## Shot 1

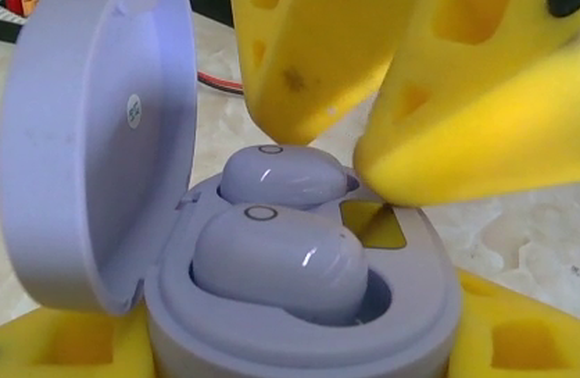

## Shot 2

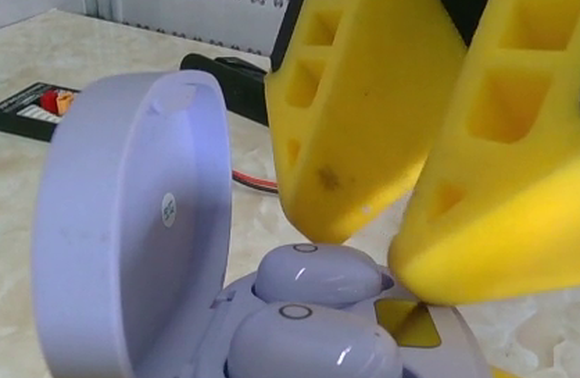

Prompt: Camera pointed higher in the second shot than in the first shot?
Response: yes

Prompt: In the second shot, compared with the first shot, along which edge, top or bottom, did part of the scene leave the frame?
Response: bottom

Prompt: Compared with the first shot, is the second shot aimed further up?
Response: yes

